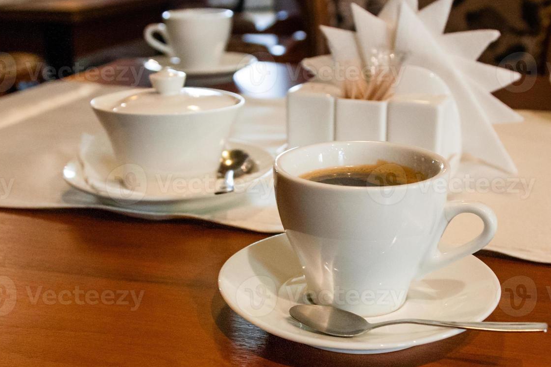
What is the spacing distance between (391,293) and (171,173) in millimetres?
324

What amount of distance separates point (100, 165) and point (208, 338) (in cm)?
35

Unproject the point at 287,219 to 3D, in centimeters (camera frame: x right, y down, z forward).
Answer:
(1, 2, 43)

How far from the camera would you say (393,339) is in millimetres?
372

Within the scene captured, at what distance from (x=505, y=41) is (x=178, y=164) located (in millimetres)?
1336

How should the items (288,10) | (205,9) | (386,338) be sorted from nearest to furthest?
(386,338)
(205,9)
(288,10)

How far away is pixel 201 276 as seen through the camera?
1.69 feet

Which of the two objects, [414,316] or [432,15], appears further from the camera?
[432,15]

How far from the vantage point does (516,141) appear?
0.86 metres

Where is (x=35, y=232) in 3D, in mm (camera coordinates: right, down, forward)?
(-224, 46, 606)

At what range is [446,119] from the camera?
689 millimetres

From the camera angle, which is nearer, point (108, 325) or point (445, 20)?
point (108, 325)

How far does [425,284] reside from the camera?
0.46 metres

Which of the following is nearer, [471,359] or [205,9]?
[471,359]

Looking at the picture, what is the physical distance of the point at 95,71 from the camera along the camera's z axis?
1327mm

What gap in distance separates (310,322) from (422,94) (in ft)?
1.20

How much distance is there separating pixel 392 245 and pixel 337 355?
3.1 inches

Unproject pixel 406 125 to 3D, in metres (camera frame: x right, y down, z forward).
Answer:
(0.13, -0.06, 0.66)

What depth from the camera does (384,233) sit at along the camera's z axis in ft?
1.33

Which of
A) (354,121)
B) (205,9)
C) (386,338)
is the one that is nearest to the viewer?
(386,338)

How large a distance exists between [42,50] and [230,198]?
1791 mm

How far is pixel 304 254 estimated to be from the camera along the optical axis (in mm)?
437

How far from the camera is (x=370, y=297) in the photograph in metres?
0.42
